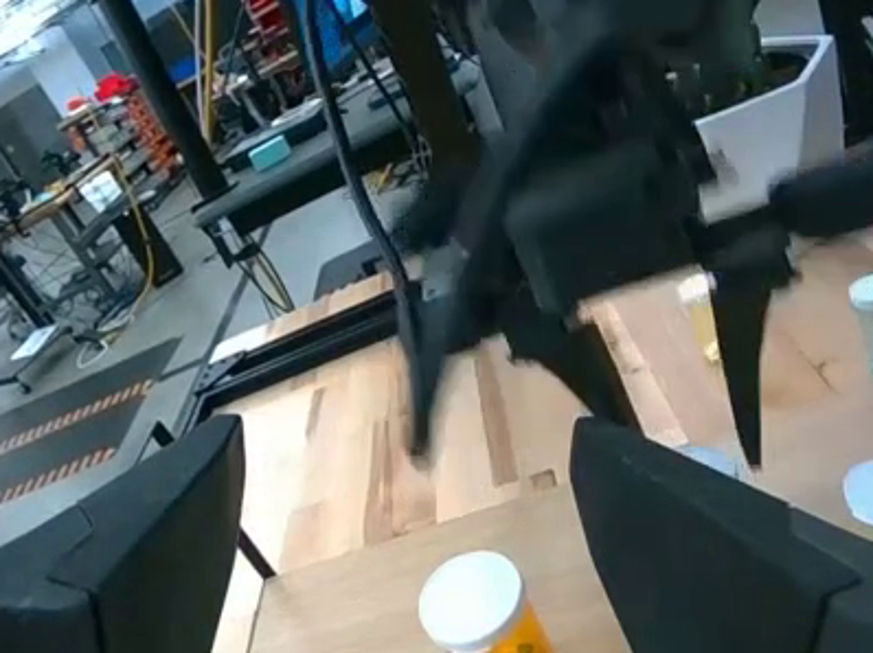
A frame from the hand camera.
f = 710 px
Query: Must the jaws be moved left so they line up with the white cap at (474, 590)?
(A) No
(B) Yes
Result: (A)
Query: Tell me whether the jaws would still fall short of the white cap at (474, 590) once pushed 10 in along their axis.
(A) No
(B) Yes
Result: (A)
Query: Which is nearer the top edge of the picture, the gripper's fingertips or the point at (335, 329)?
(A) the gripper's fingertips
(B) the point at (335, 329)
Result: (B)
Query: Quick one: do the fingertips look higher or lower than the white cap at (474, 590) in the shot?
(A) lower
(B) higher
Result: (B)
